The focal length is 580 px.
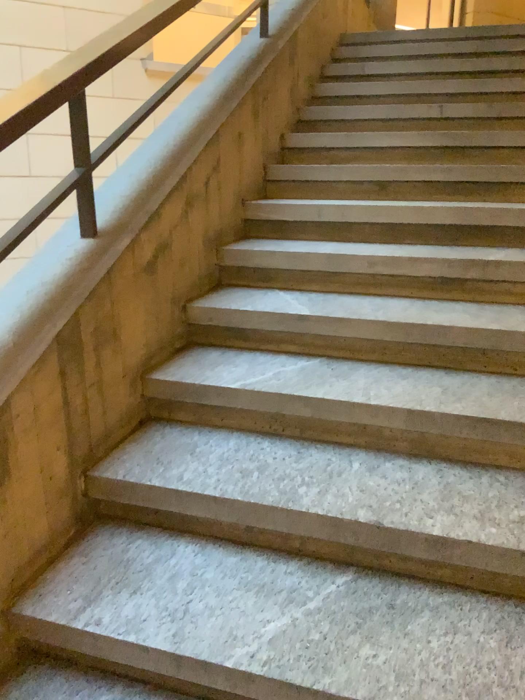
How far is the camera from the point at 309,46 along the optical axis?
11.3 feet

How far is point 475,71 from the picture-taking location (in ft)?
11.5

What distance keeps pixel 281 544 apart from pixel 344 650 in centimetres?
32

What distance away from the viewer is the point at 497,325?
5.83 feet

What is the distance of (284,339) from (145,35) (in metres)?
1.01

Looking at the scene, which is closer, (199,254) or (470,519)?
(470,519)

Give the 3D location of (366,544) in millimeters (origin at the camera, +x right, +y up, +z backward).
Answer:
(241, -462, -1339)

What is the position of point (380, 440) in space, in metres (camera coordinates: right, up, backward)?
(0.32, -0.27, -1.60)

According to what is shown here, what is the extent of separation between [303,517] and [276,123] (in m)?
2.16

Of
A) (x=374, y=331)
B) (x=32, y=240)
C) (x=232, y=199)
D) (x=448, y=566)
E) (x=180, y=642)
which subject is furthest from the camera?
(x=232, y=199)

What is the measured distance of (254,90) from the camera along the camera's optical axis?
258 cm

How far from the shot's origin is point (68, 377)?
4.65ft

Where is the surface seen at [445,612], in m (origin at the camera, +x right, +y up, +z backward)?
(0.39, -0.57, -1.23)

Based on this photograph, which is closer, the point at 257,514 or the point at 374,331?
the point at 257,514

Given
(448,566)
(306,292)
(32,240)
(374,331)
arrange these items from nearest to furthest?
(448,566) < (32,240) < (374,331) < (306,292)

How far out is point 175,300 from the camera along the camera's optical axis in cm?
197

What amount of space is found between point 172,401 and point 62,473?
1.41 feet

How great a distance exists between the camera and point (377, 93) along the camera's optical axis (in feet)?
11.1

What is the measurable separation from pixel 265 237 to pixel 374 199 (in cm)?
52

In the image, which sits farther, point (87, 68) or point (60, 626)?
point (87, 68)

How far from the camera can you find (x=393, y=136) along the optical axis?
9.71 feet

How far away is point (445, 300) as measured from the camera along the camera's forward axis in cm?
199

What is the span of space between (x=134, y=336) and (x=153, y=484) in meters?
0.47
